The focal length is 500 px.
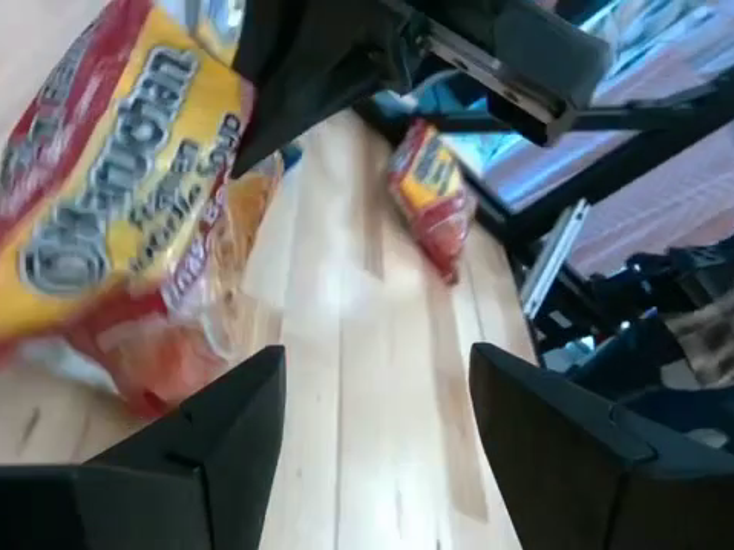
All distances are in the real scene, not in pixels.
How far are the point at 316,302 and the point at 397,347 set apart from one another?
78mm

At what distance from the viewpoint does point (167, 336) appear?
0.513 feet

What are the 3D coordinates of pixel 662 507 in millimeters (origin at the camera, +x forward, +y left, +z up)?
(54, -31, -25)

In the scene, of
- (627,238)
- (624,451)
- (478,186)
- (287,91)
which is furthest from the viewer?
(627,238)

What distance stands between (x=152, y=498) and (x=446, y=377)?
1.171 ft

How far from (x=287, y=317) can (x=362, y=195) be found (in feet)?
0.615

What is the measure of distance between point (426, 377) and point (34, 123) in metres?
0.291

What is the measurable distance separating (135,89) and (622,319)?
79.7cm

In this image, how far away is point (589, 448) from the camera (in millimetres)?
67

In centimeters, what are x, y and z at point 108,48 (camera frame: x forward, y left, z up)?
(14.7, 8.0, 7.0)

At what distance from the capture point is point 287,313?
0.285m

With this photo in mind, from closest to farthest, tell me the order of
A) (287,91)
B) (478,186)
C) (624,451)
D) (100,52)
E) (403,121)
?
(624,451), (100,52), (287,91), (403,121), (478,186)

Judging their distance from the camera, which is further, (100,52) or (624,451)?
(100,52)

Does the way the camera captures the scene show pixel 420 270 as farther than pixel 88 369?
Yes

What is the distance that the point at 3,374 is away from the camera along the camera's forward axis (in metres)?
0.158

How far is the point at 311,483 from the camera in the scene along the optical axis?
23.4 cm

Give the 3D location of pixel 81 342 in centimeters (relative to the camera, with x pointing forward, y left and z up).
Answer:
(14.4, 8.7, -2.0)

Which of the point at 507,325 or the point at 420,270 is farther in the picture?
the point at 507,325

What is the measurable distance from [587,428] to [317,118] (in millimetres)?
151

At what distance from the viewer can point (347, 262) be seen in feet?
1.188

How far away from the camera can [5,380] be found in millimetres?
157

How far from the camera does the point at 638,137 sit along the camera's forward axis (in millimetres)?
576

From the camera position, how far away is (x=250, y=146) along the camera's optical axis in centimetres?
17.8
